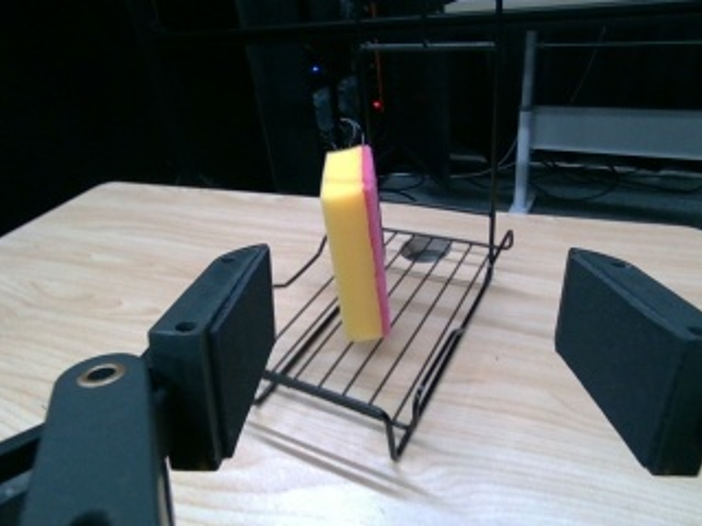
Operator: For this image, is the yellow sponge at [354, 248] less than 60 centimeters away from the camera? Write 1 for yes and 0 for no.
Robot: 1
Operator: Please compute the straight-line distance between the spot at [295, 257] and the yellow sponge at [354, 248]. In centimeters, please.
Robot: 22.3
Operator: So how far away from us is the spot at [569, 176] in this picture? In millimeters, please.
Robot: 1918
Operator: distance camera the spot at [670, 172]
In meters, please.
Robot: 1.769
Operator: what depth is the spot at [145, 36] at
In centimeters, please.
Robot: 135.9
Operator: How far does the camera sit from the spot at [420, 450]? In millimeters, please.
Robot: 283
